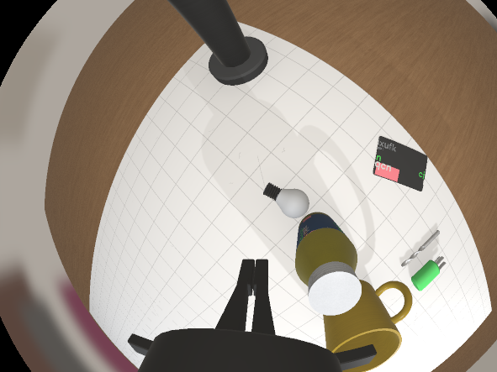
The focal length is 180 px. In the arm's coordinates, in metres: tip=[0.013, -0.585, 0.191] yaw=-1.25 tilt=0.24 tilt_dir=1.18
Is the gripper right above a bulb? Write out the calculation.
Bulb: at (288, 200)
Where the gripper would land: (276, 228)
Offset right in the image ≈ 0.017 m
Offset up in the image ≈ 0.040 m
Image right, in the arm's axes = (cos(yaw), sin(yaw)) = (cos(-1.25), sin(-1.25)) = (0.315, -0.949)
Image up, in the arm's axes = (-sin(yaw), cos(yaw)) = (0.949, 0.315)
Move = offset right × image right + offset up × image up = 0.017 × (0.315, -0.949) + 0.040 × (0.949, 0.315) = (0.043, -0.004) m
Goal = tip + move = (0.013, -0.585) + (0.043, -0.004) = (0.056, -0.589) m
Length of the move = √(0.043² + (-0.004)²) = 0.043 m
Lined up (within 0.02 m)? 0.043 ≥ 0.02, so no
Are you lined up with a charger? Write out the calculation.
Charger: at (427, 274)
Where the gripper would land: (276, 228)
Offset right in the image ≈ 0.226 m
Offset up in the image ≈ -0.065 m
Image right, in the arm's axes = (cos(yaw), sin(yaw)) = (cos(-1.25), sin(-1.25)) = (0.315, -0.949)
Image up, in the arm's axes = (-sin(yaw), cos(yaw)) = (0.949, 0.315)
Move = offset right × image right + offset up × image up = 0.226 × (0.315, -0.949) + (-0.065) × (0.949, 0.315) = (0.010, -0.235) m
Goal = tip + move = (0.013, -0.585) + (0.010, -0.235) = (0.023, -0.820) m
Length of the move = √(0.010² + (-0.235)²) = 0.235 m
Lined up (within 0.02 m)? 0.235 ≥ 0.02, so no
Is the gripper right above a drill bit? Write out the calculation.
Drill bit: at (421, 248)
Where the gripper would land: (276, 228)
Offset right in the image ≈ 0.217 m
Offset up in the image ≈ -0.030 m
Image right, in the arm's axes = (cos(yaw), sin(yaw)) = (cos(-1.25), sin(-1.25)) = (0.315, -0.949)
Image up, in the arm's axes = (-sin(yaw), cos(yaw)) = (0.949, 0.315)
Move = offset right × image right + offset up × image up = 0.217 × (0.315, -0.949) + (-0.030) × (0.949, 0.315) = (0.040, -0.215) m
Goal = tip + move = (0.013, -0.585) + (0.040, -0.215) = (0.053, -0.800) m
Length of the move = √(0.040² + (-0.215)²) = 0.219 m
Lined up (within 0.02 m)? 0.219 ≥ 0.02, so no
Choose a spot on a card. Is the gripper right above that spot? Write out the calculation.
Card: at (400, 164)
Where the gripper would land: (276, 228)
Offset right in the image ≈ 0.168 m
Offset up in the image ≈ 0.087 m
Image right, in the arm's axes = (cos(yaw), sin(yaw)) = (cos(-1.25), sin(-1.25)) = (0.315, -0.949)
Image up, in the arm's axes = (-sin(yaw), cos(yaw)) = (0.949, 0.315)
Move = offset right × image right + offset up × image up = 0.168 × (0.315, -0.949) + 0.087 × (0.949, 0.315) = (0.135, -0.132) m
Goal = tip + move = (0.013, -0.585) + (0.135, -0.132) = (0.148, -0.717) m
Length of the move = √(0.135² + (-0.132)²) = 0.189 m
Lined up (within 0.02 m)? 0.189 ≥ 0.02, so no
